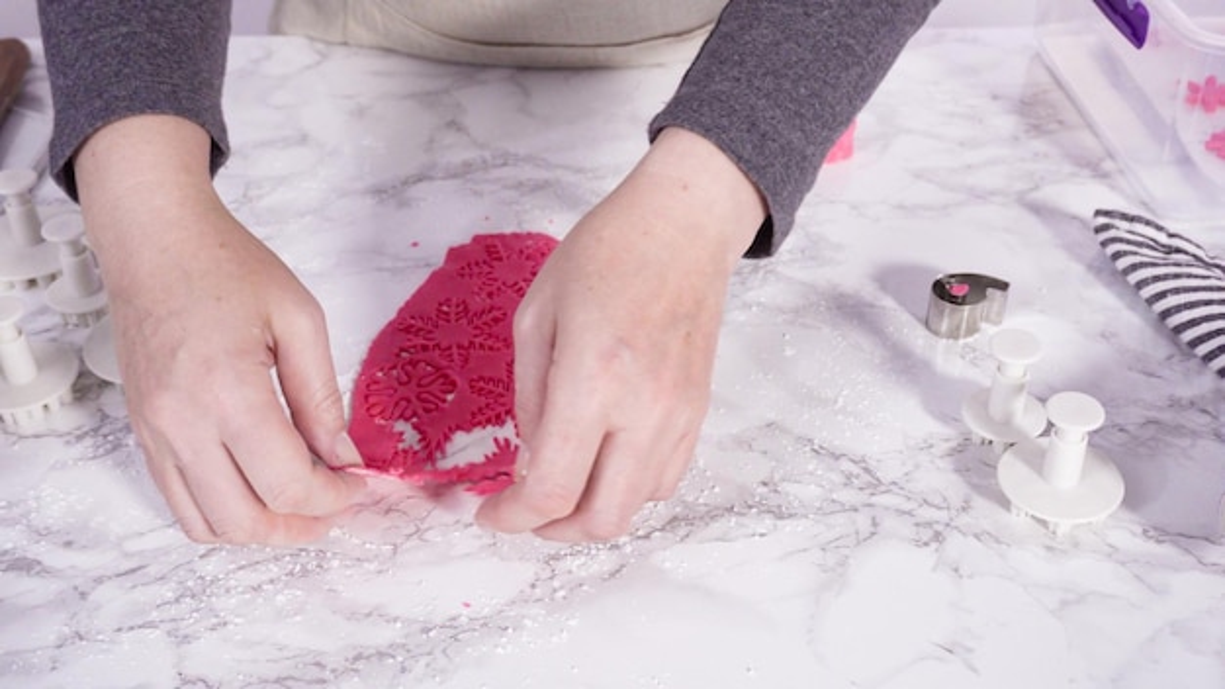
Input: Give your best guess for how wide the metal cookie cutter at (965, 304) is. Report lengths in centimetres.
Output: about 2.6 centimeters
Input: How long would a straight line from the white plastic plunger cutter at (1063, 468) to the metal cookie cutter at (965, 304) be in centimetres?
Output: about 10.6 centimeters
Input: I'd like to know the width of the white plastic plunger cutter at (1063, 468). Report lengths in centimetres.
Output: about 4.5 centimeters
